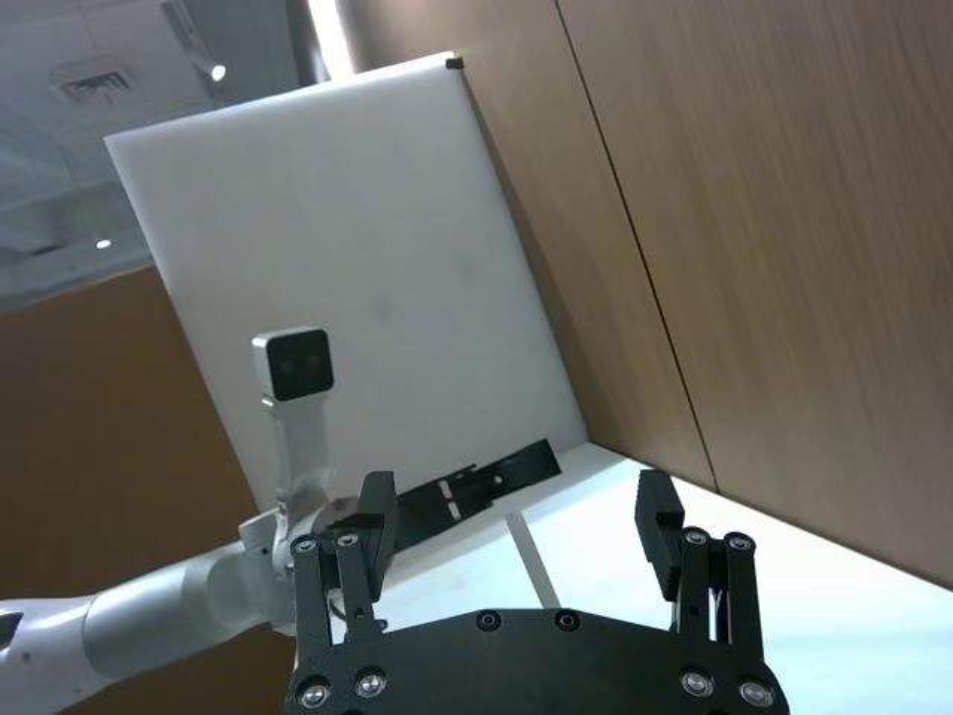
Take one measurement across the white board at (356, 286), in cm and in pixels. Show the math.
Real size ≈ 53.1 cm
Endpoints: (191, 344), (516, 230)
Size in the image = √((516 - 191)² + (344 - 230)²) = 344 px
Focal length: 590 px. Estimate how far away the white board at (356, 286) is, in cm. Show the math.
Distance from the camera = focal length × real size / size in the image = 590 × 53.1 / 344 = 91.1 cm
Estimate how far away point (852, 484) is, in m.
0.465
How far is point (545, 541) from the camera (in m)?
0.716
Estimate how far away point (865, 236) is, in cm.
36.9
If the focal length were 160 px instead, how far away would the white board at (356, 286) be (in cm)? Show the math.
Distance from the camera = focal length × real size / size in the image = 160 × 53.1 / 344 = 24.7 cm
